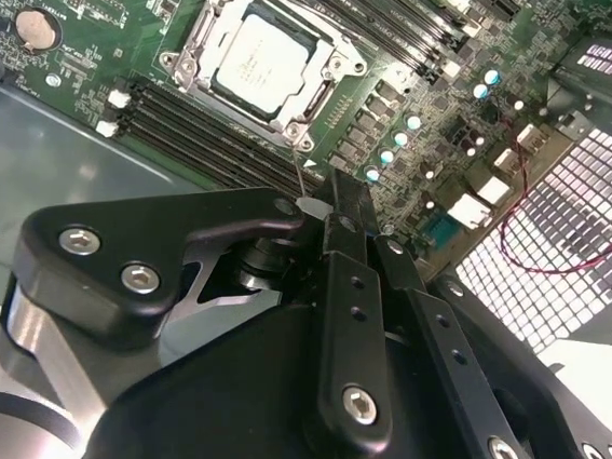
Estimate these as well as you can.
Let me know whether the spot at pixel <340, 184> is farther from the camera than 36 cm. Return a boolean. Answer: false
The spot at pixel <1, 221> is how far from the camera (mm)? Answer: 182 mm
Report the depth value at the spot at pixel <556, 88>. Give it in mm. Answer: 249 mm
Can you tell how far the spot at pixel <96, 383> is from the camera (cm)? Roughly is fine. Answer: 6 cm
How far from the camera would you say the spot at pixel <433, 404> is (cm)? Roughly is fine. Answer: 8 cm
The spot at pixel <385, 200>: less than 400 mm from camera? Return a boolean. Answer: true
